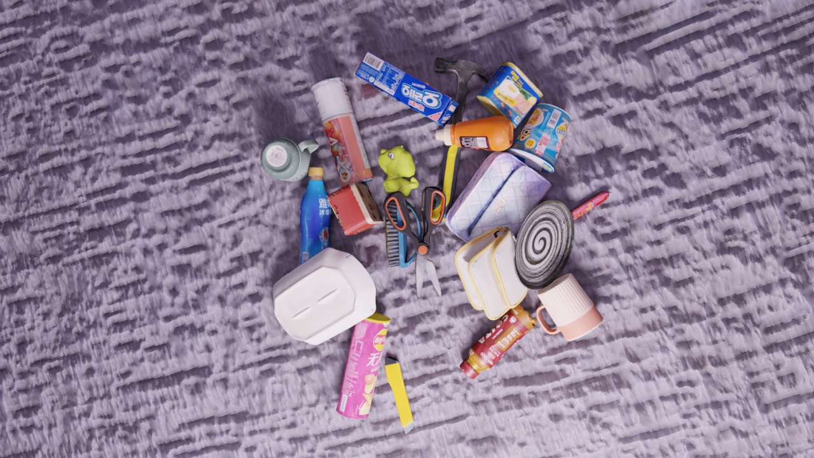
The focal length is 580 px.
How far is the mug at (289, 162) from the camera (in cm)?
117.9
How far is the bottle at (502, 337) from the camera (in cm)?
116.5
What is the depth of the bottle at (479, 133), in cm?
111.9
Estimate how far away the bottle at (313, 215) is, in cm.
120.0
